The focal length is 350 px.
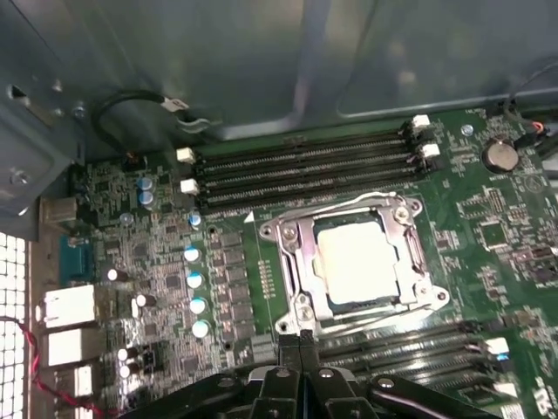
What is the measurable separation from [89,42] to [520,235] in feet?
0.833

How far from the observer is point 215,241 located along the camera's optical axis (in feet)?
0.673

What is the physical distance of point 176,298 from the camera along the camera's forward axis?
19.6 centimetres

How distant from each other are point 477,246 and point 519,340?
57 mm

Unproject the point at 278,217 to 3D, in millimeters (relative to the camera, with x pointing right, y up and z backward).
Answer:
(1, -3, -208)

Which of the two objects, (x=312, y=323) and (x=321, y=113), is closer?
(x=312, y=323)

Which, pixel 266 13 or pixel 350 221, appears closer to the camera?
pixel 266 13

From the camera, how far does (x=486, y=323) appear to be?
0.644 feet

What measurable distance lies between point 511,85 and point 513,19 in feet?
0.237

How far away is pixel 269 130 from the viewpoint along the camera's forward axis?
0.227 m

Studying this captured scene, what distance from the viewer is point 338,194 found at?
0.217m

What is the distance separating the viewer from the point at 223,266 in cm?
20.0

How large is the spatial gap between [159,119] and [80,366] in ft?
0.437

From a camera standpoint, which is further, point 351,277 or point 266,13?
point 351,277

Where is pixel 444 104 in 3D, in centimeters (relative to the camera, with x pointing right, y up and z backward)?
(11.2, 7.3, -23.1)

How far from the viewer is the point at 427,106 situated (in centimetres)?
23.0

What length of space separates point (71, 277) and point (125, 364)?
5.6cm

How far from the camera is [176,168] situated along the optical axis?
21.7 centimetres

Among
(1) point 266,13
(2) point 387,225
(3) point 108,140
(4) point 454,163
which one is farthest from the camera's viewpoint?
(4) point 454,163

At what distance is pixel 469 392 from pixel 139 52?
8.99 inches

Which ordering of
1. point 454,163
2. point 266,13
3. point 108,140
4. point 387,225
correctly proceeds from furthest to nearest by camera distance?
point 454,163 > point 387,225 > point 108,140 > point 266,13

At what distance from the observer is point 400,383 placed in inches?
4.21

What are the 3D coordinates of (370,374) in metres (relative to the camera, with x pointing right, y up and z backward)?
(0.050, -0.086, -0.185)
